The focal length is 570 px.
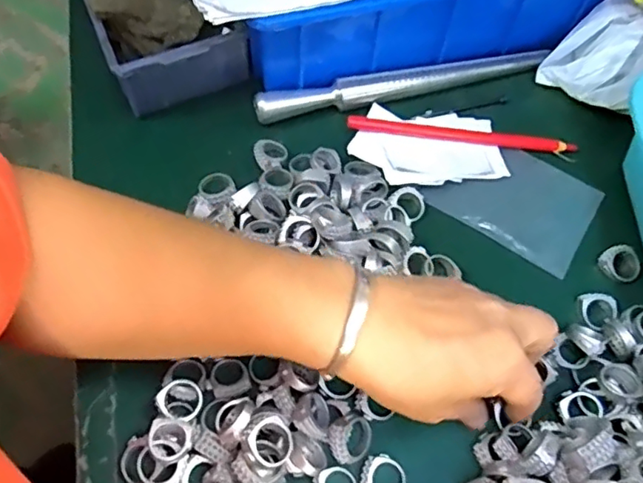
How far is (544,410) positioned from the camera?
1.081ft

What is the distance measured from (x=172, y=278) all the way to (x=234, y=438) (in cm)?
9.1

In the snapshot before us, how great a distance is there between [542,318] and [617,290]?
0.107m

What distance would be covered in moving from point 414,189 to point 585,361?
5.89 inches

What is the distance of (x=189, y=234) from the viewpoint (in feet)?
0.889

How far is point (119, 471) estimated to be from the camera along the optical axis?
0.302 meters

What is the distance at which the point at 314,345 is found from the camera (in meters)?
0.252

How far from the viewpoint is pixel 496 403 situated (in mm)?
322

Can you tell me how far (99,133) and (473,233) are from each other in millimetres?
275

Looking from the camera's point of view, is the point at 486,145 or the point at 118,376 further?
the point at 486,145

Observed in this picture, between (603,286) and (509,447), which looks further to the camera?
(603,286)

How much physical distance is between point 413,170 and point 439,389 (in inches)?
6.95

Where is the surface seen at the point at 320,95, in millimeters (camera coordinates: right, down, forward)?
(-1, -104, 408)

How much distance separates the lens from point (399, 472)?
1.010 feet

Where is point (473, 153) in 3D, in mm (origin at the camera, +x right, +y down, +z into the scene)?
(108, -62, 404)

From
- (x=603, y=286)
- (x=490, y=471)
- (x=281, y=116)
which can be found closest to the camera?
(x=490, y=471)

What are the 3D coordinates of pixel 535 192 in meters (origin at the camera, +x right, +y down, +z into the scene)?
(0.150, -0.034, 0.398)

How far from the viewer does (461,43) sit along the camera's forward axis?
0.423m

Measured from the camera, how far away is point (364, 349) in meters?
0.251

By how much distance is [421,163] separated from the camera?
1.292ft

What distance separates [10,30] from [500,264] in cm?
176.9

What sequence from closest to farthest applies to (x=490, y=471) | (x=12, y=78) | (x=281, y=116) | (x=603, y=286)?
(x=490, y=471)
(x=603, y=286)
(x=281, y=116)
(x=12, y=78)

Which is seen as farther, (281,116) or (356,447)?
(281,116)
